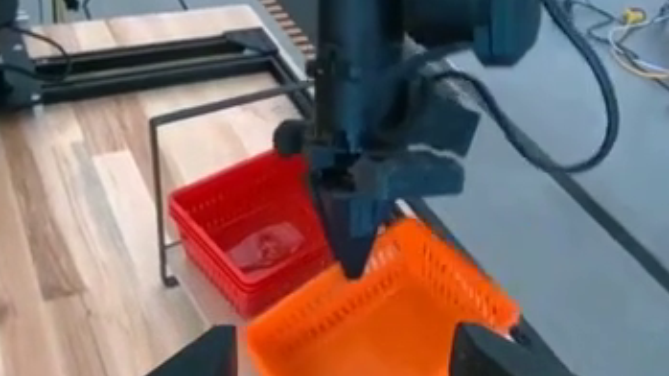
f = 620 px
Along the gripper's pointing direction, the orange basket at 351,340 lies ahead of the fingertips by 334 mm.
The orange basket at 351,340 lies to the gripper's right.
